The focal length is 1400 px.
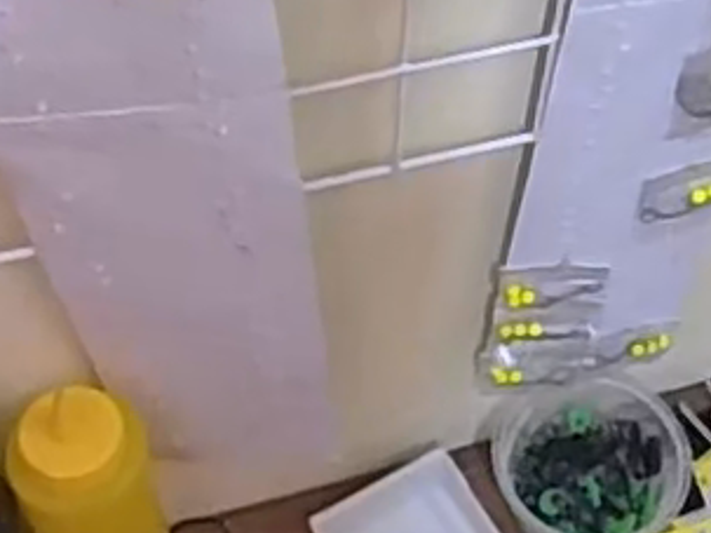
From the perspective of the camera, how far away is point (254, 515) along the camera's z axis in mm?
763

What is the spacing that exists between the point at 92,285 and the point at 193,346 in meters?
0.059

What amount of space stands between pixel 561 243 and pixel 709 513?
22.9 cm

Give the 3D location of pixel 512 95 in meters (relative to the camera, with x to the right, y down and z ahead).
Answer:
(0.061, -0.067, 0.545)

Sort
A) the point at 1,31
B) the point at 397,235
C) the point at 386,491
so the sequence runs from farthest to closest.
1. the point at 386,491
2. the point at 397,235
3. the point at 1,31

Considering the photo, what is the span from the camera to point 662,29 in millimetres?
495

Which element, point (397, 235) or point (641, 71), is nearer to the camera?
point (641, 71)

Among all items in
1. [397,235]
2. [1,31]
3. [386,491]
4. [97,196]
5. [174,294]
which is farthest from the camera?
[386,491]

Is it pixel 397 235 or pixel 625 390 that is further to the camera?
pixel 625 390

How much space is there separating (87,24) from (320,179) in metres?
0.140

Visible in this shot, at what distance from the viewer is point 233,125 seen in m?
0.458

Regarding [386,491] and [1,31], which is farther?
[386,491]

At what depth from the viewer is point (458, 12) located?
487mm

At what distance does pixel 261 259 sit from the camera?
20.68 inches

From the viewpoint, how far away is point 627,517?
722mm

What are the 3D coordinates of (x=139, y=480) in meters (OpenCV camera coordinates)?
(-0.094, 0.093, 0.614)

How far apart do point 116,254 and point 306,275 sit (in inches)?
2.86

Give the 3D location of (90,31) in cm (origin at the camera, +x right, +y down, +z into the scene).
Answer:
(-7.8, -6.9, 41.8)

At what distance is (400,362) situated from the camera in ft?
2.291

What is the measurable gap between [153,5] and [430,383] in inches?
13.92

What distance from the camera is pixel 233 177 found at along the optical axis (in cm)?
48.2

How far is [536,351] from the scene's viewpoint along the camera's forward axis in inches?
26.28
